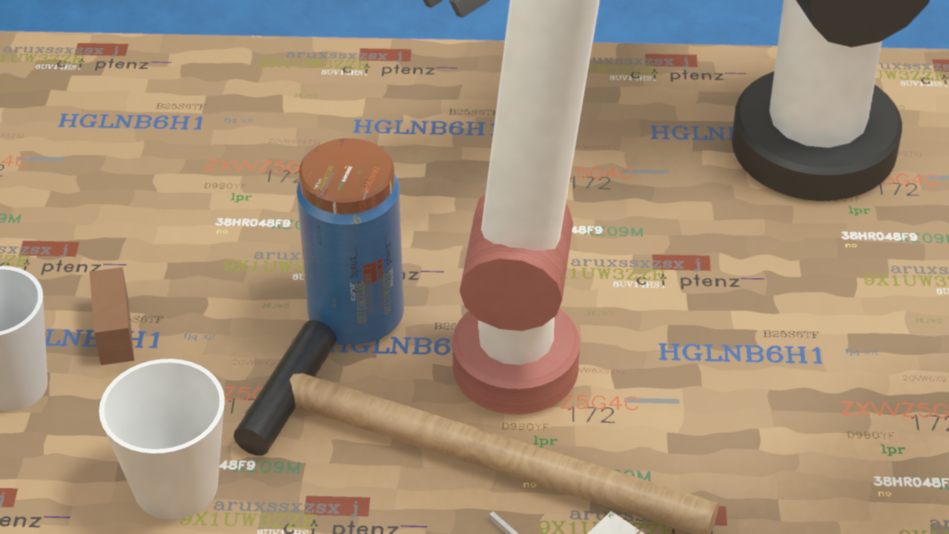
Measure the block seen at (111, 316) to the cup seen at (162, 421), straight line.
The real-world distance between the block seen at (111, 316) and the cup seen at (162, 421) is approximately 11 cm.
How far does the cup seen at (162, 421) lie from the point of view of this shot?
The distance from the camera to the cup seen at (162, 421) is 138 cm.
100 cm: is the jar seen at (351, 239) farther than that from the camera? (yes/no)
Yes.
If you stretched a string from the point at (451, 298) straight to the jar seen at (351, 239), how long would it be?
Between the point at (451, 298) and the jar seen at (351, 239), the distance is 14 cm.
